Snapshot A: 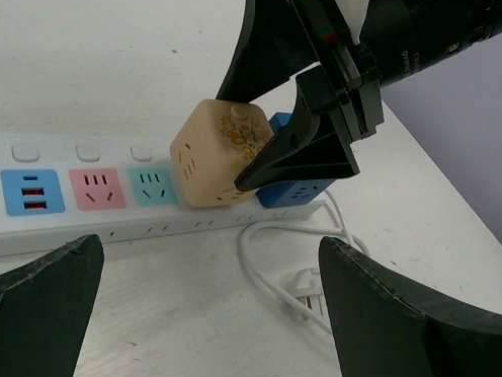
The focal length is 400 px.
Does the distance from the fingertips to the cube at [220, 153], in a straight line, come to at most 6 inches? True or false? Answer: True
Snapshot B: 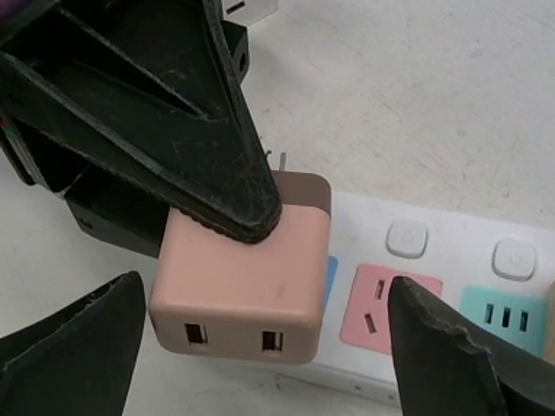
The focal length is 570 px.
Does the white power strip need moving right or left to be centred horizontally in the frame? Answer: Left
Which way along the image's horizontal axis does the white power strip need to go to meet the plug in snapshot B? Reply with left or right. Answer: Left
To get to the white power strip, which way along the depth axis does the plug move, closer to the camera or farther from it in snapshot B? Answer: Farther
